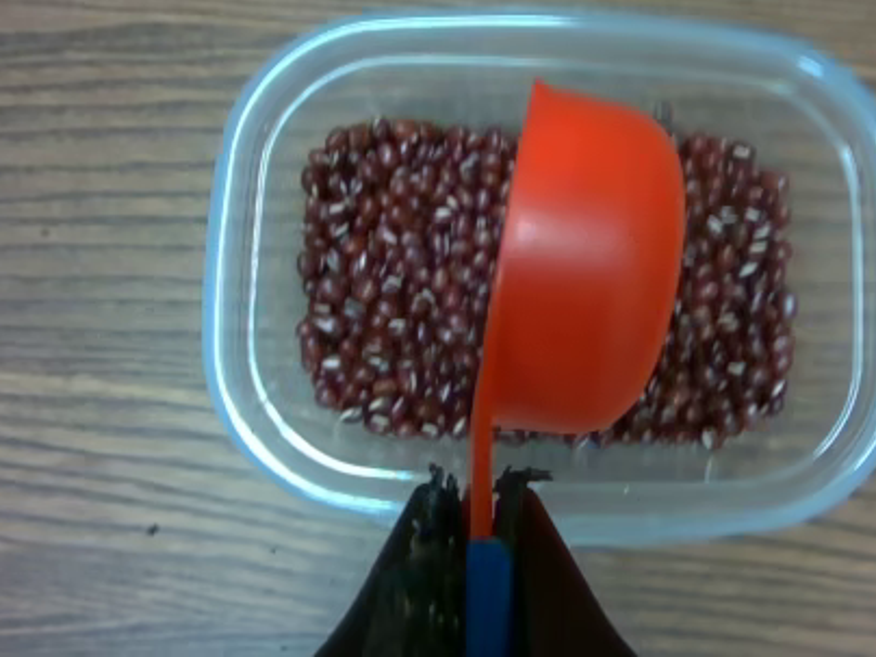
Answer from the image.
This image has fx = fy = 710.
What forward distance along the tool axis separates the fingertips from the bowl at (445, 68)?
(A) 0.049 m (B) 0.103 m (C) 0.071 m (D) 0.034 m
(B)
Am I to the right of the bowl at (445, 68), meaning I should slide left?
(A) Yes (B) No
(A)
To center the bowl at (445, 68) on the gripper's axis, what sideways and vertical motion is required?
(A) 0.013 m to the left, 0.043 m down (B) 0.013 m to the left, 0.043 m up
(B)
